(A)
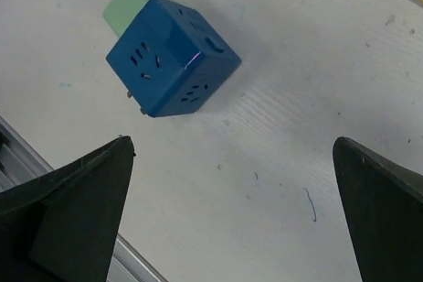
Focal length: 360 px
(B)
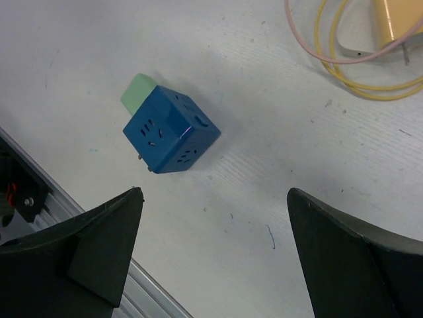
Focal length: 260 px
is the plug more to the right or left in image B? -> Left
